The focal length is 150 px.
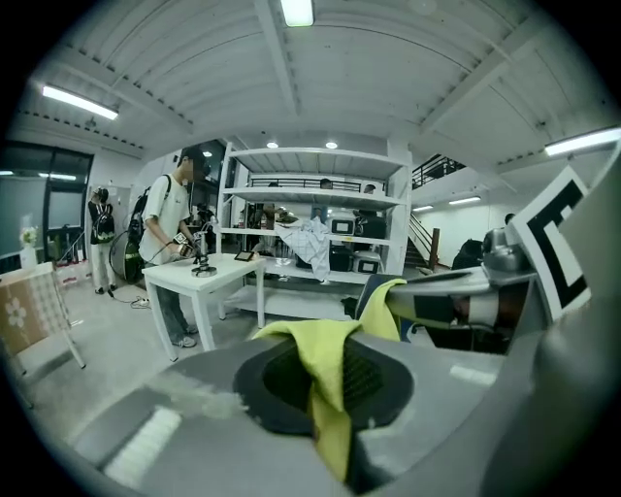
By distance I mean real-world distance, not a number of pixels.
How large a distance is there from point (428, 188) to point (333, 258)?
456.1 cm

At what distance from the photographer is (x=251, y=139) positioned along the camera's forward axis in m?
5.080

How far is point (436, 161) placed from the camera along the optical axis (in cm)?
345.4

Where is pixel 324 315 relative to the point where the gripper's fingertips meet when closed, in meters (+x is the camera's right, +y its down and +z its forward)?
(0.088, 0.615, 1.392)

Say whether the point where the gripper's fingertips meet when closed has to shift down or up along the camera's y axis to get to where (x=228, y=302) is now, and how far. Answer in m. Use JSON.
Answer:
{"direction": "down", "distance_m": 0.510}

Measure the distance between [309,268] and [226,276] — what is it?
924 millimetres

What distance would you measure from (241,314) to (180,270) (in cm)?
106.2

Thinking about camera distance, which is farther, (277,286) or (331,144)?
(331,144)

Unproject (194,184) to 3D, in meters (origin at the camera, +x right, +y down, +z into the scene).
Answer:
(-4.316, -2.460, 4.076)

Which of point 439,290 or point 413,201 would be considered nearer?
point 439,290

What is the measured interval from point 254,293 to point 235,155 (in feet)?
5.444

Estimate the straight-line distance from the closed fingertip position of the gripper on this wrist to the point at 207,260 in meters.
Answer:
0.867

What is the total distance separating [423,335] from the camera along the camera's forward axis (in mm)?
1344

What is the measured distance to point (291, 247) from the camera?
1.308 m

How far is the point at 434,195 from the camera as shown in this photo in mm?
3948

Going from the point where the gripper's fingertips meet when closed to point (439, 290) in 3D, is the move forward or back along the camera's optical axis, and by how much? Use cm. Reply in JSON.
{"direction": "back", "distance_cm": 2.1}

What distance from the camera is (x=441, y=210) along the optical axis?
4.302 meters

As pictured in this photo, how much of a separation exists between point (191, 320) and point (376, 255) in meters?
2.223

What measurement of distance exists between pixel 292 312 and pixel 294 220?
101.5cm

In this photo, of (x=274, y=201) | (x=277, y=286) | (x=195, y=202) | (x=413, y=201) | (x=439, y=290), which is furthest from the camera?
(x=413, y=201)

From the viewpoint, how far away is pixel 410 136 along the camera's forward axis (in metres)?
1.549

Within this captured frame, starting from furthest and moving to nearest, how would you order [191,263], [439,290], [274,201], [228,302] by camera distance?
[274,201]
[228,302]
[191,263]
[439,290]

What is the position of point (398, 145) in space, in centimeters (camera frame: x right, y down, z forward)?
(113.5, -149.4, 158.4)

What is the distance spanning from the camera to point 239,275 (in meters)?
0.940

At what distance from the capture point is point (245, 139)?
198.86 inches

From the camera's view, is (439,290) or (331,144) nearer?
(439,290)

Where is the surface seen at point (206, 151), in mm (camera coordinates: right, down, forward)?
(-4255, -3970, 4240)
